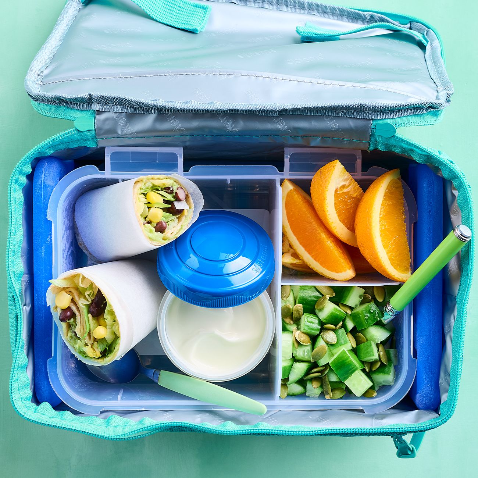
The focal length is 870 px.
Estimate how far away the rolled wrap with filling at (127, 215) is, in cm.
51.2
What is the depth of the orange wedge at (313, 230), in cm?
53.7
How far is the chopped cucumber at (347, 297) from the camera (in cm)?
54.4
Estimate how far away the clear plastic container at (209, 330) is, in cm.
53.8
